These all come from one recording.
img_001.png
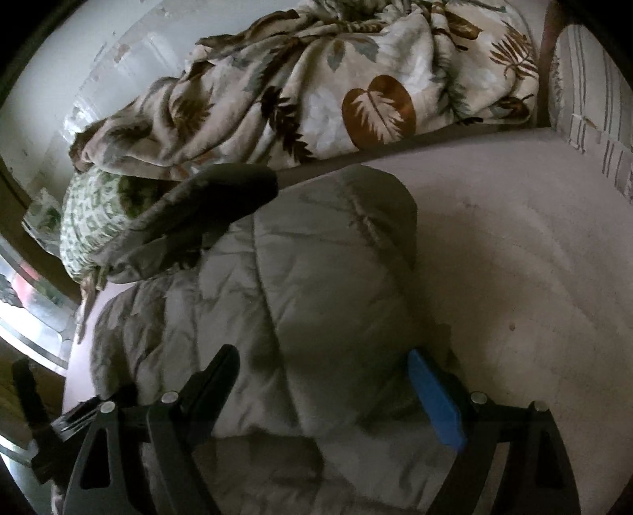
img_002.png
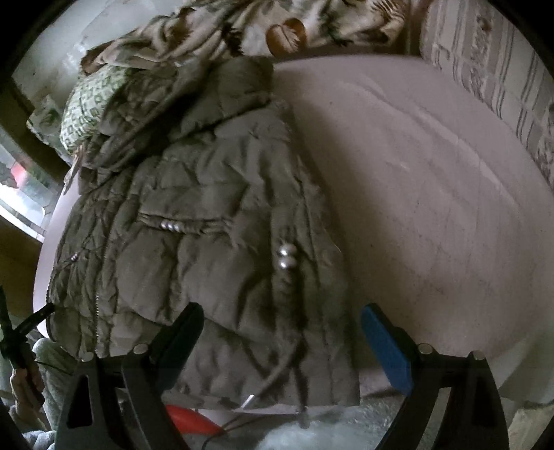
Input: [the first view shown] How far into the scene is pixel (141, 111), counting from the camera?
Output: 341 mm
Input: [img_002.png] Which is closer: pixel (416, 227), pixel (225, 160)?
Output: pixel (416, 227)
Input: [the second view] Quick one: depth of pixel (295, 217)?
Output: 157 mm
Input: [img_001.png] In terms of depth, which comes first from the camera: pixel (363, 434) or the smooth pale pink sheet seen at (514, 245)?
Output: pixel (363, 434)
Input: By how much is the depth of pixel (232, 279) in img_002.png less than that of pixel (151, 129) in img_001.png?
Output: 177 mm
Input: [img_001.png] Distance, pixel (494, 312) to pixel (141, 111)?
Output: 703 mm
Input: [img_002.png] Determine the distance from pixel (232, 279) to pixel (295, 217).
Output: 64 mm
